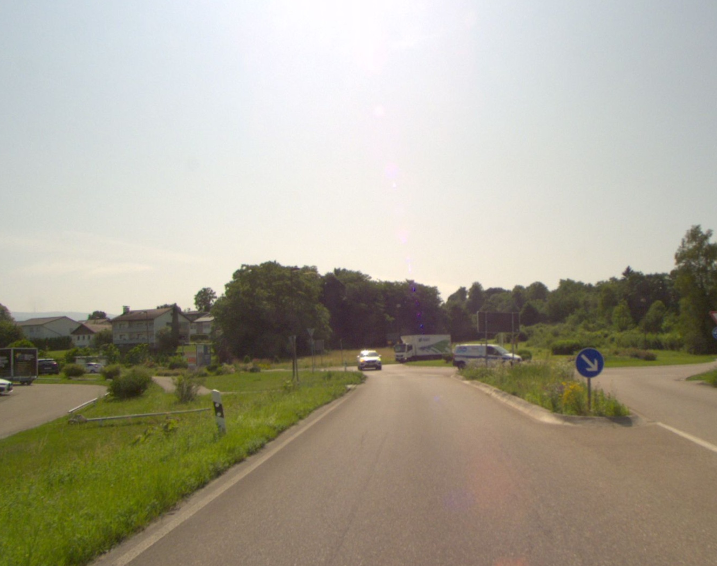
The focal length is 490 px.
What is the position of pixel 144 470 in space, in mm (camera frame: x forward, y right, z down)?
(6726, -2788, 2524)

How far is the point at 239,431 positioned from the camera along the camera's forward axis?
929 cm

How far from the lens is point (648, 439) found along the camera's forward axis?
792 cm

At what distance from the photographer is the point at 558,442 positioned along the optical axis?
7.78 metres

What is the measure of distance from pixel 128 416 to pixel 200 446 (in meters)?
14.4

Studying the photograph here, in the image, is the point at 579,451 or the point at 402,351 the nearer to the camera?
the point at 579,451

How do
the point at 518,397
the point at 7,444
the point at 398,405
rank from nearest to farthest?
1. the point at 518,397
2. the point at 398,405
3. the point at 7,444

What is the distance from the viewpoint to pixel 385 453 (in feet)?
24.8

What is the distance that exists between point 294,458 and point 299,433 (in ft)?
8.86

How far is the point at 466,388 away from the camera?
2009 centimetres

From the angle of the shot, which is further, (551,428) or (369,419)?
(369,419)

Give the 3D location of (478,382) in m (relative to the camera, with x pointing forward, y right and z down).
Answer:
(20.05, 5.20, 4.27)

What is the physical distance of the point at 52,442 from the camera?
16.2 meters

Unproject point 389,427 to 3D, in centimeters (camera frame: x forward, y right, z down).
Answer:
(1021, 71, 311)

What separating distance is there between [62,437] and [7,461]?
3.10 metres

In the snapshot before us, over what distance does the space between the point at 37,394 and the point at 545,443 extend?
3184 centimetres

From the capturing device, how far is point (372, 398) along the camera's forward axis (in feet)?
56.4

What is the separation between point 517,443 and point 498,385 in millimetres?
8779

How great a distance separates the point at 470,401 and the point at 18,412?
20.9 meters

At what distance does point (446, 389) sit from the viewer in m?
20.2

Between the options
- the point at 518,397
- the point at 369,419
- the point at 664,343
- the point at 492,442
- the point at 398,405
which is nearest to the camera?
the point at 492,442

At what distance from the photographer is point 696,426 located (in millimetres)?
9295
